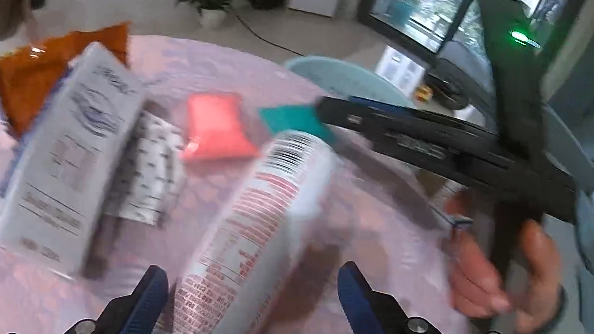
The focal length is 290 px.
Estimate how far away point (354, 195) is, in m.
0.199
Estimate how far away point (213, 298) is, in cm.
10.6
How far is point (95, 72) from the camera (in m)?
0.131
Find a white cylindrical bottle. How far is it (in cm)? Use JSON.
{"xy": [216, 311], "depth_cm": 10.4}
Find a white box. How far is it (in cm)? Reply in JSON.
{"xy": [49, 209], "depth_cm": 10.7}
